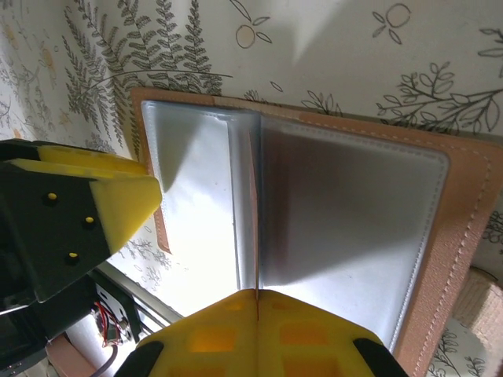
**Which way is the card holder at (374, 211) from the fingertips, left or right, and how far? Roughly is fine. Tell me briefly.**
About 4 centimeters to the right, I think.

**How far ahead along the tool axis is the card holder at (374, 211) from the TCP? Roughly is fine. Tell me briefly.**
Looks like 2 centimeters.

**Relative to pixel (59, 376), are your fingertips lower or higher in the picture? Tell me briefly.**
In the picture, the fingertips appear higher than pixel (59, 376).

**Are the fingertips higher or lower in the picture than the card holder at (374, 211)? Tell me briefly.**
In the picture, the fingertips appear lower than the card holder at (374, 211).

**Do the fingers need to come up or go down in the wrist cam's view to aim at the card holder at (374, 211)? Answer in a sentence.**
Move the hand up.

